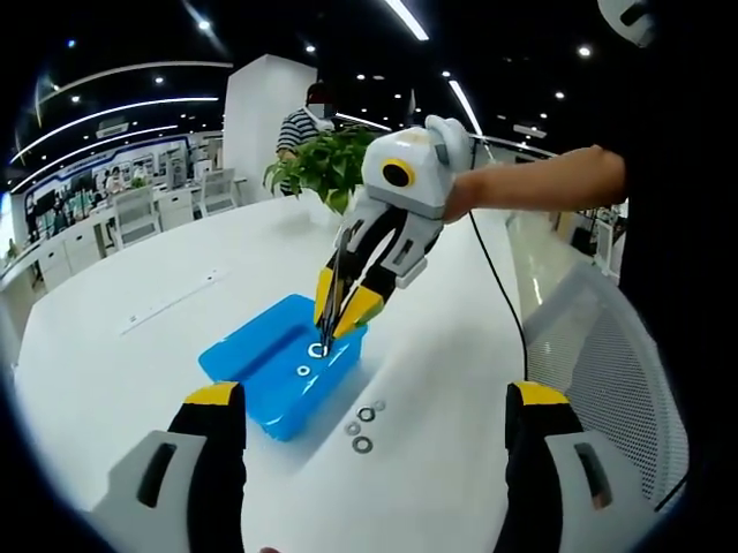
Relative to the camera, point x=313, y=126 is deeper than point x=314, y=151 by 0.72m.
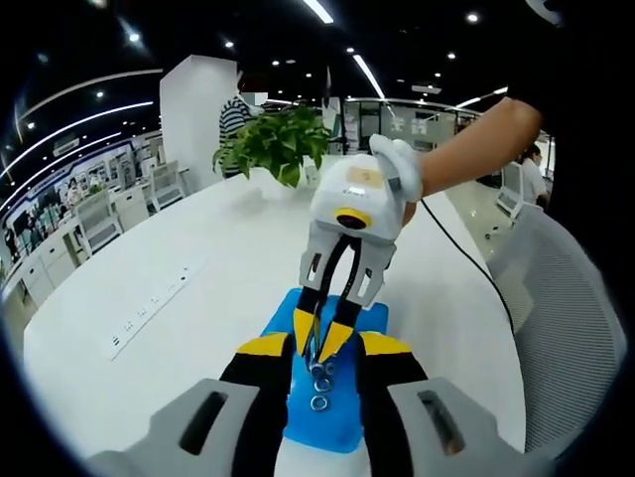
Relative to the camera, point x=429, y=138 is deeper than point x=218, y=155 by 4.40m.
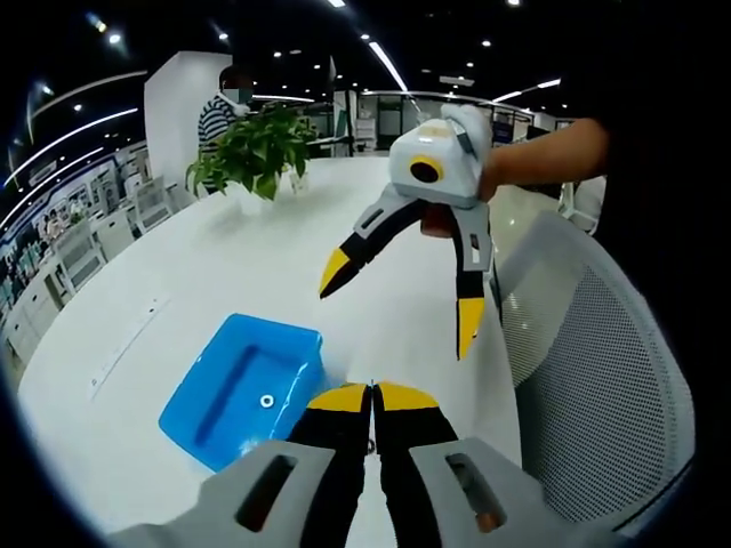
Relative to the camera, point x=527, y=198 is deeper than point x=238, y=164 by 3.26m.
